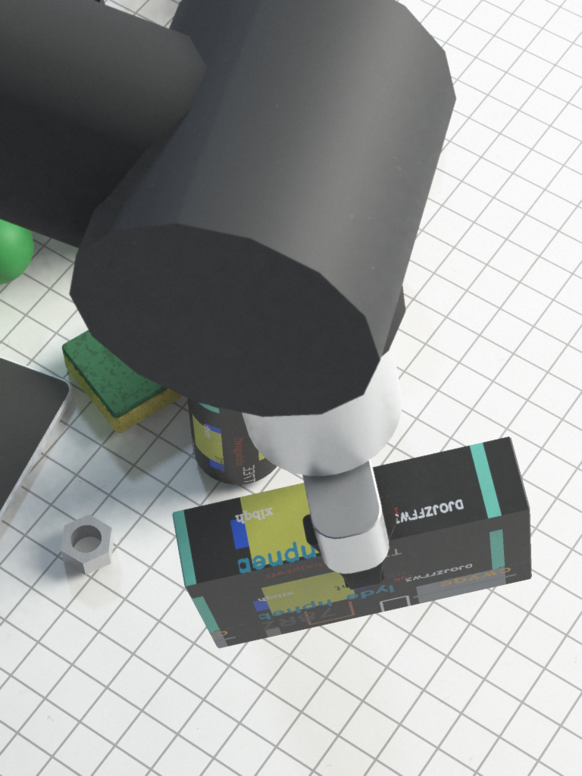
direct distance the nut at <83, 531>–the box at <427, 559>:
0.44 m
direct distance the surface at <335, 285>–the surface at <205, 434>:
0.64 m
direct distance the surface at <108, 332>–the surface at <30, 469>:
0.64 m
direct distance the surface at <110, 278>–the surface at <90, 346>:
0.69 m
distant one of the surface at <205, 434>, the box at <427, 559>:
the surface at <205, 434>
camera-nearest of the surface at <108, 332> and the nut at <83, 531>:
the surface at <108, 332>
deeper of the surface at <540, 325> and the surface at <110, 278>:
the surface at <540, 325>
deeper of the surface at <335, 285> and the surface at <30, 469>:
the surface at <30, 469>
